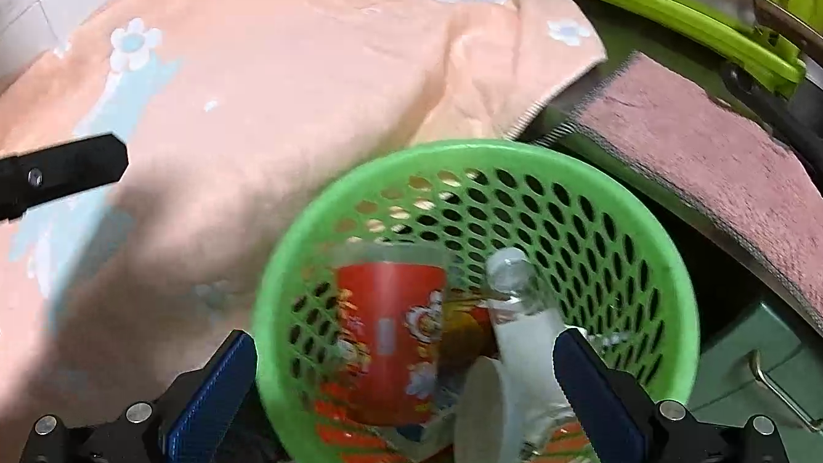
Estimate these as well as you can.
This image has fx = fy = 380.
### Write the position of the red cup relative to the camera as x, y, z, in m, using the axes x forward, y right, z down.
(0.227, -0.007, 0.036)

